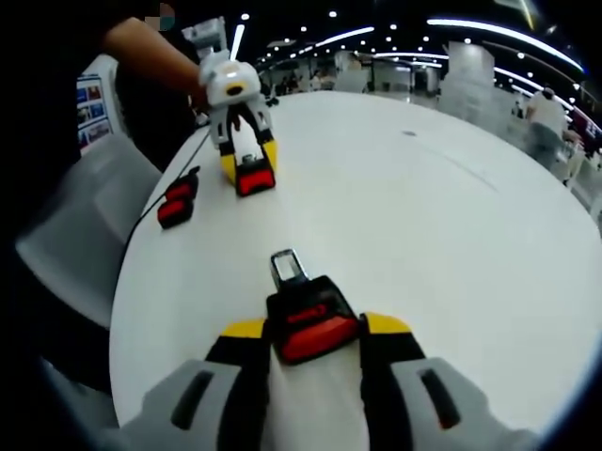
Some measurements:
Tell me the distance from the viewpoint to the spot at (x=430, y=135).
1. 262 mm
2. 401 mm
2. 401 mm
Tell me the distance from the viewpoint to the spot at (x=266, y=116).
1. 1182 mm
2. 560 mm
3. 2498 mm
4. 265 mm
4. 265 mm
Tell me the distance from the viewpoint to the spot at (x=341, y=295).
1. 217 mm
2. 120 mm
2. 120 mm
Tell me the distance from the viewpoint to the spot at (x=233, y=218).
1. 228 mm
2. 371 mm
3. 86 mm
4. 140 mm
1. 228 mm
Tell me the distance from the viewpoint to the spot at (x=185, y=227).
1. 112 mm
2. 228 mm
2. 228 mm
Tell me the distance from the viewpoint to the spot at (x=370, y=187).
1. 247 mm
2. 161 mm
1. 247 mm
